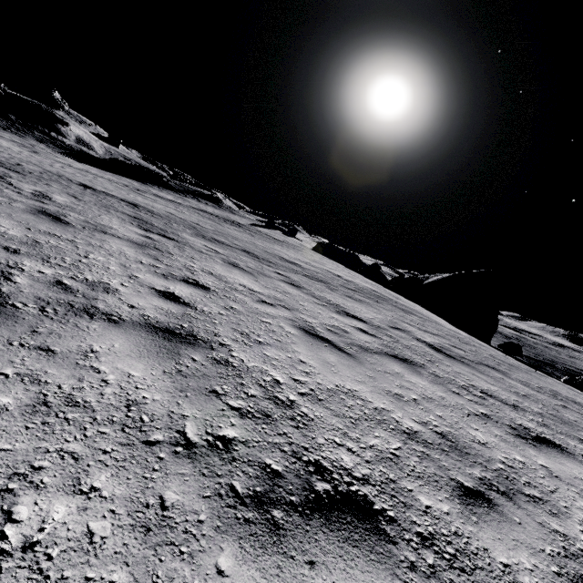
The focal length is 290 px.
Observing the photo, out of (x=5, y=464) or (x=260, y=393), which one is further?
(x=260, y=393)

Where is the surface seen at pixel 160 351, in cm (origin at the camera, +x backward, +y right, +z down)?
(-270, -121, 55)

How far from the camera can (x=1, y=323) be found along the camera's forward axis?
224 cm

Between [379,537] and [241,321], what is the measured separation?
9.85ft

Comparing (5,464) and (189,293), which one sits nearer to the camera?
(5,464)

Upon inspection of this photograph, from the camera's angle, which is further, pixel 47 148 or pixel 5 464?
pixel 47 148

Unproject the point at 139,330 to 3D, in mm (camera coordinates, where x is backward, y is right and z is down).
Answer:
(-2920, -1519, 388)

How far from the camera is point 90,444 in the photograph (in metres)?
1.58

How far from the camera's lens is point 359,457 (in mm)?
2320

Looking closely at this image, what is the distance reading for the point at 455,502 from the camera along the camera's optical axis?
7.38ft

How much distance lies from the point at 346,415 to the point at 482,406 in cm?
305

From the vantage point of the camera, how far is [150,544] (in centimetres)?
126

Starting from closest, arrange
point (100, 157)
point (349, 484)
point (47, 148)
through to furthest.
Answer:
point (349, 484) < point (47, 148) < point (100, 157)

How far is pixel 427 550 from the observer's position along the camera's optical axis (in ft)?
5.73

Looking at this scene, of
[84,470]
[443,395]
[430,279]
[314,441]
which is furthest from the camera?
[430,279]

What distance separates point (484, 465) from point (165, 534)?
121 inches

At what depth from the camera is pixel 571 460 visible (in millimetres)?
3838

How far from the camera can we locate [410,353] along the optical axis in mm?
6031

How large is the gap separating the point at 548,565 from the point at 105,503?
9.33 feet

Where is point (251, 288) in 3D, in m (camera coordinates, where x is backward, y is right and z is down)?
(-6.41, -0.87, -0.07)

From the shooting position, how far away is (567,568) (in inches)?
79.8

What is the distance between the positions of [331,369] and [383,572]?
2319 mm

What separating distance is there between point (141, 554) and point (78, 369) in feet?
4.47
